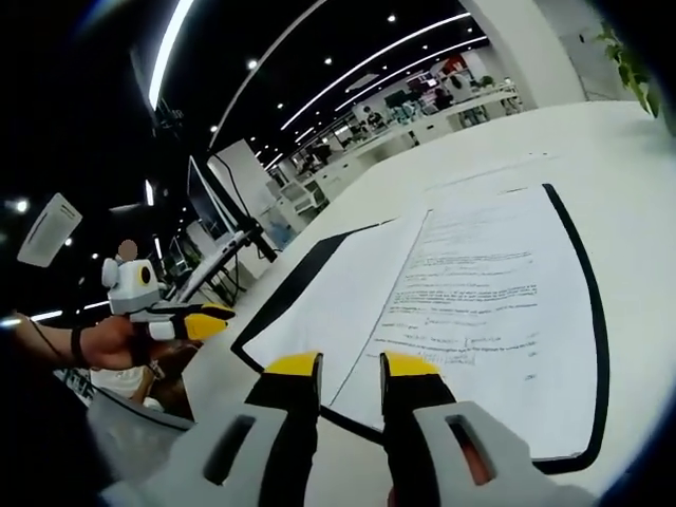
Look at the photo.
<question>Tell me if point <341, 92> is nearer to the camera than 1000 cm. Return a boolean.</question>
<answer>true</answer>
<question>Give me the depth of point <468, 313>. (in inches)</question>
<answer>6 in or so.</answer>
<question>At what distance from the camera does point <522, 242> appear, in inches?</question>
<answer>Point <522, 242> sits about 6 in away.</answer>
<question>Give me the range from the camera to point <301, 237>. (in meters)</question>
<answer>Approximately 0.68 m.</answer>
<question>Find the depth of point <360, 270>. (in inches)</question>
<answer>12 in or so.</answer>
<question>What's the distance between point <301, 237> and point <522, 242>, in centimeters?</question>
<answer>They're about 60 cm apart.</answer>
